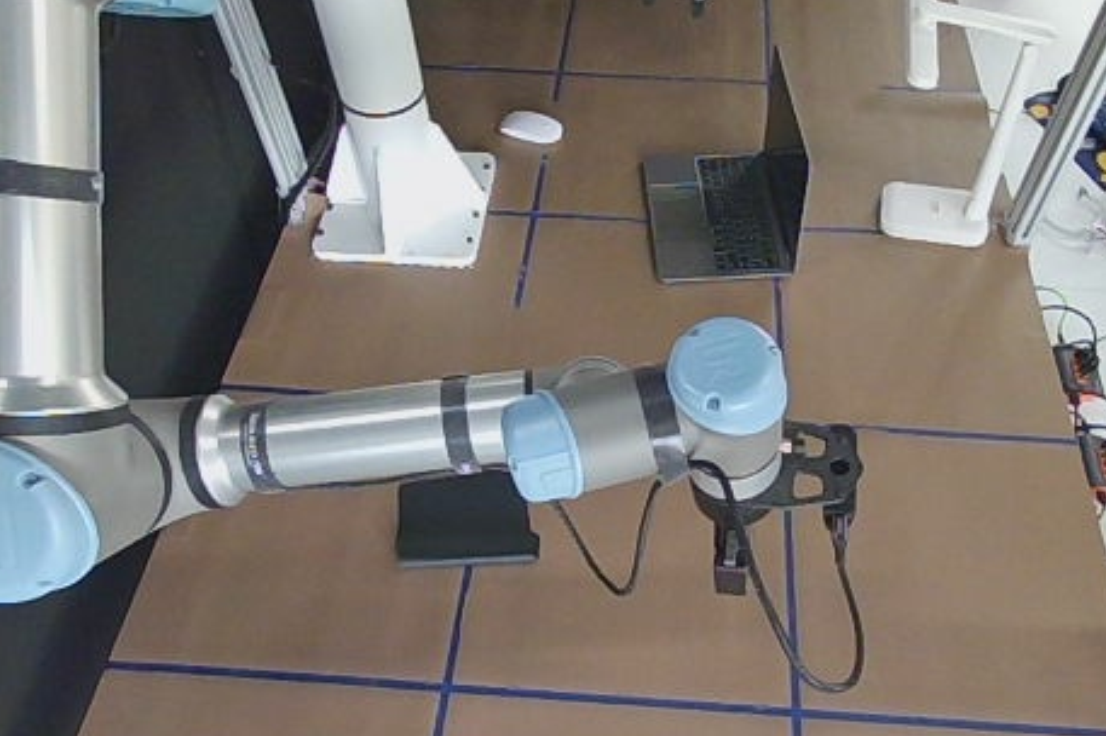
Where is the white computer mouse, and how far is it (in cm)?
(516, 124), 159.7 cm
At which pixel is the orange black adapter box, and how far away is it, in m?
(1080, 369), 1.380 m
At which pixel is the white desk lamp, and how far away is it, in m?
(911, 211), 1.453 m
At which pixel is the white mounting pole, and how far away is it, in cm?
(400, 190), 137.6 cm
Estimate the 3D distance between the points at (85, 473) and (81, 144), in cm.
21.3
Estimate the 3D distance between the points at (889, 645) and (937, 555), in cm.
14.3
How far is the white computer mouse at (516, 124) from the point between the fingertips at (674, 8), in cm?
37.3
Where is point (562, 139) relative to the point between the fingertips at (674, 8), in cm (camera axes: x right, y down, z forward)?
-18.2, 12.0, 23.2
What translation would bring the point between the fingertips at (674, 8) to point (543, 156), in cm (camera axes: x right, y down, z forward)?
-21.5, 15.6, 21.3
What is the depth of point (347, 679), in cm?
103.1
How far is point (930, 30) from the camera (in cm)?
119.5
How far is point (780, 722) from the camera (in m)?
1.001
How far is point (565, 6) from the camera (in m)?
1.856
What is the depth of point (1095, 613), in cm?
107.5
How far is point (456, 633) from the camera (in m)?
1.058
